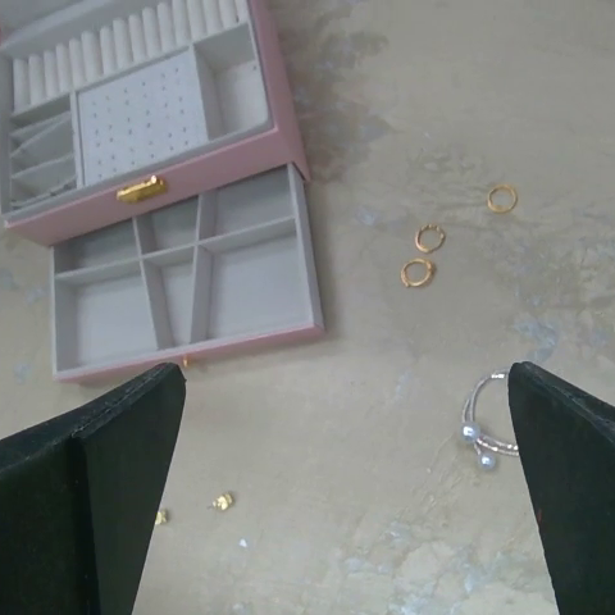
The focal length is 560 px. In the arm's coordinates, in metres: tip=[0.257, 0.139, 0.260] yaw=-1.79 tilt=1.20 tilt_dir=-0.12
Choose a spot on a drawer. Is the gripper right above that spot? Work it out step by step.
Drawer: pixel (186, 282)
Spot straight below the gripper: (436, 440)
Error right in the picture ≈ -0.196 m
Error up in the picture ≈ 0.129 m
Picture right, in the arm's axes = (cos(yaw), sin(yaw)) = (cos(-1.79), sin(-1.79)) = (-0.217, -0.976)
Picture up, in the arm's axes = (-sin(yaw), cos(yaw)) = (0.976, -0.217)
Move = error right × picture right + error up × picture up = -0.196 × (-0.217, -0.976) + 0.129 × (0.976, -0.217) = (0.168, 0.163) m
Target = tip + move = (0.257, 0.139) + (0.168, 0.163) = (0.425, 0.302) m
Distance to move = √(0.168² + 0.163²) = 0.234 m
Lined up (within 0.02 m)? 0.234 ≥ 0.02, so no
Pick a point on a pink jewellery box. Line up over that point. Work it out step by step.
Pink jewellery box: pixel (153, 159)
Spot straight below the gripper: (436, 440)
Error right in the picture ≈ -0.191 m
Error up in the picture ≈ 0.199 m
Picture right, in the arm's axes = (cos(yaw), sin(yaw)) = (cos(-1.79), sin(-1.79)) = (-0.217, -0.976)
Picture up, in the arm's axes = (-sin(yaw), cos(yaw)) = (0.976, -0.217)
Move = error right × picture right + error up × picture up = -0.191 × (-0.217, -0.976) + 0.199 × (0.976, -0.217) = (0.236, 0.143) m
Target = tip + move = (0.257, 0.139) + (0.236, 0.143) = (0.493, 0.282) m
Distance to move = √(0.236² + 0.143²) = 0.276 m
Lined up to begin with (within 0.02 m)? 0.276 ≥ 0.02, so no
